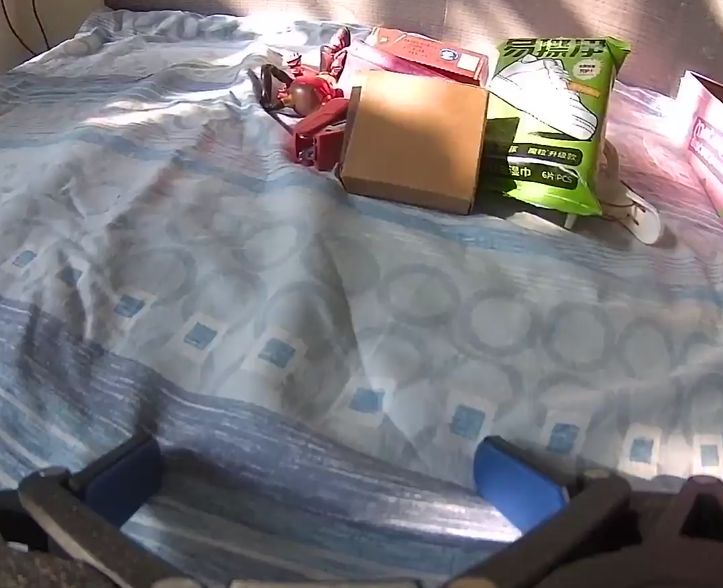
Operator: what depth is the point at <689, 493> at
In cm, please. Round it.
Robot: about 7 cm
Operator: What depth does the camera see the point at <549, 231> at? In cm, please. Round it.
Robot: about 24 cm
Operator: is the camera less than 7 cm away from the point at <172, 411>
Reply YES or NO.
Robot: NO
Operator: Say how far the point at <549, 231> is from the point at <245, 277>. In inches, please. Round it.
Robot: about 6 in
